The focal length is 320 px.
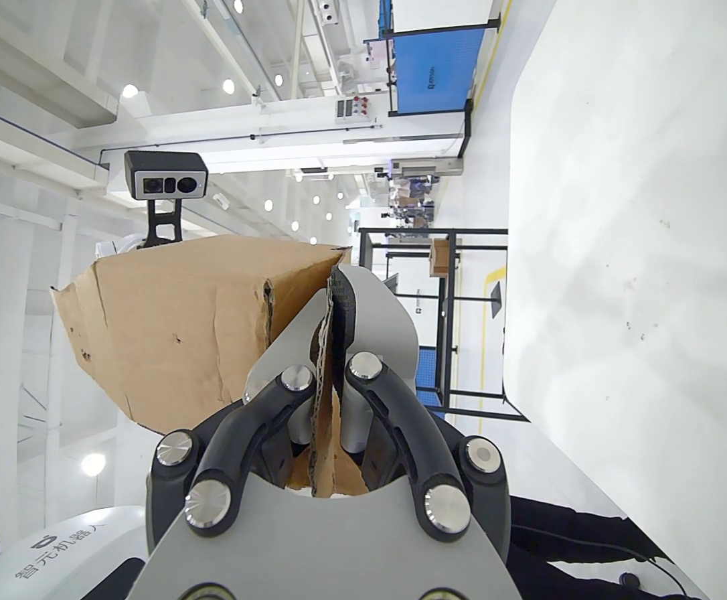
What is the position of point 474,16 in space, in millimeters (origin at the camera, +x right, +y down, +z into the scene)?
(993, -2523, 2654)

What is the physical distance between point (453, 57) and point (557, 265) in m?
3.720

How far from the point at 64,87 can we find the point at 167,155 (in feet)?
12.125

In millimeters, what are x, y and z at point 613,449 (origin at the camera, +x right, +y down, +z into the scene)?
(231, 139, 298)

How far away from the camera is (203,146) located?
3212 millimetres

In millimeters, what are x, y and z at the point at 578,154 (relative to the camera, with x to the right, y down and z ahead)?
(254, -171, 369)

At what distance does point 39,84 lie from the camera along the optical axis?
233.5cm

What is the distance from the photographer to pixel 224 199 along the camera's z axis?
4112mm

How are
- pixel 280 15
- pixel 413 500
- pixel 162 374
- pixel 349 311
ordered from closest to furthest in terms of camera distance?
pixel 413 500
pixel 349 311
pixel 162 374
pixel 280 15

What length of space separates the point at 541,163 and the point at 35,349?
151.29 inches

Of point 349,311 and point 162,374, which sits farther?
point 162,374

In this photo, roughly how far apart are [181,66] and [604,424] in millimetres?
4908

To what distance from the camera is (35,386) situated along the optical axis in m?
2.564

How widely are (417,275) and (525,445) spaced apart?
256.3cm

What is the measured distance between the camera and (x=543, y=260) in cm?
46.2

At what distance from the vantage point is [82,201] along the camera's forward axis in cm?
292.2

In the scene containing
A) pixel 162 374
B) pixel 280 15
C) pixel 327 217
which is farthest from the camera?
pixel 327 217

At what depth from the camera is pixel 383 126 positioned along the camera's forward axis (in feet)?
12.009

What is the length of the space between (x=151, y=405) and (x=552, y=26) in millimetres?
611

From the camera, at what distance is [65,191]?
278.6 cm

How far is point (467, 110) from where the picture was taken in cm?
379.1

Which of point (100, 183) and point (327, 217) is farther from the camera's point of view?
point (327, 217)

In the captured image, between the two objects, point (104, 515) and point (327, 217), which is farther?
point (327, 217)
